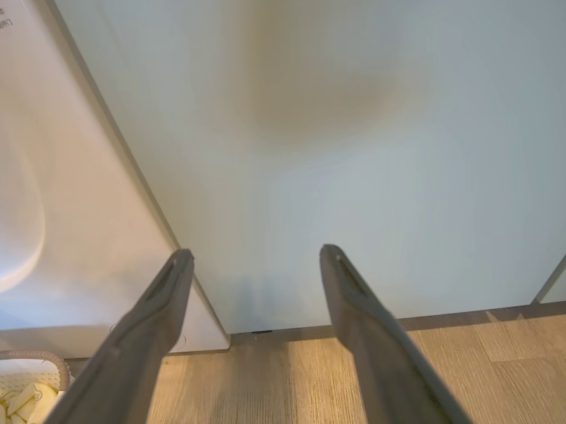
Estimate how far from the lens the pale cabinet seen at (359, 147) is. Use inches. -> 9.8
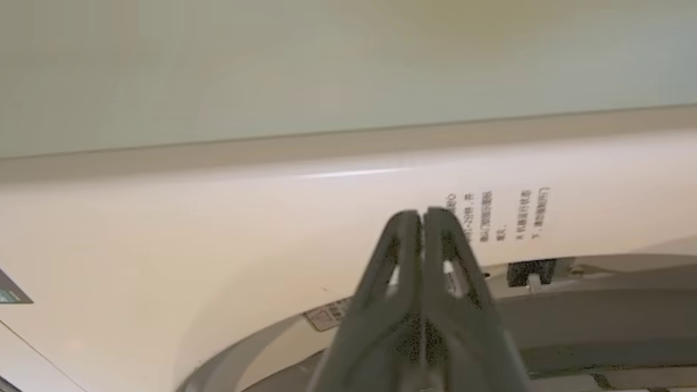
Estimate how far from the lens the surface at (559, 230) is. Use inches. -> 7.2
